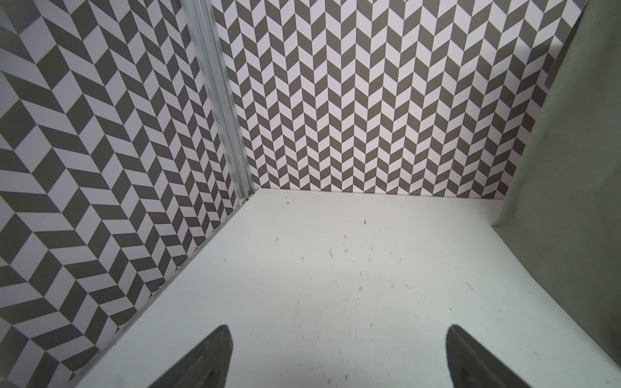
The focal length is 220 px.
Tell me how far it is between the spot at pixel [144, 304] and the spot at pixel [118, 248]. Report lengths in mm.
94 millimetres
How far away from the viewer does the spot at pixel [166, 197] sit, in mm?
348 millimetres
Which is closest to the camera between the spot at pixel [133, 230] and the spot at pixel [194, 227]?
The spot at pixel [133, 230]
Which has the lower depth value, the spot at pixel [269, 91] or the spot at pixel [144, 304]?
The spot at pixel [144, 304]
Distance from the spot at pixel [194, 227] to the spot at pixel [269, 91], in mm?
292 millimetres
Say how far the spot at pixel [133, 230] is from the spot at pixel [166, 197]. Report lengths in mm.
65 millimetres
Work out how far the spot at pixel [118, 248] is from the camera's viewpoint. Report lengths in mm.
285 millimetres
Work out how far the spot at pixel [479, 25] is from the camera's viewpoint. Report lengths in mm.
347 millimetres
